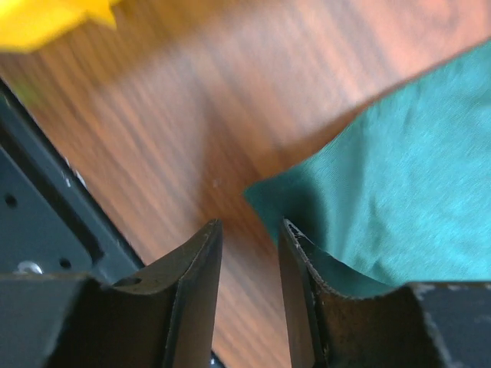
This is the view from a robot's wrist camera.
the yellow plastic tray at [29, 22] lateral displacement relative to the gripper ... Left: 8cm
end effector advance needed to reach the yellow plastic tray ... 3cm
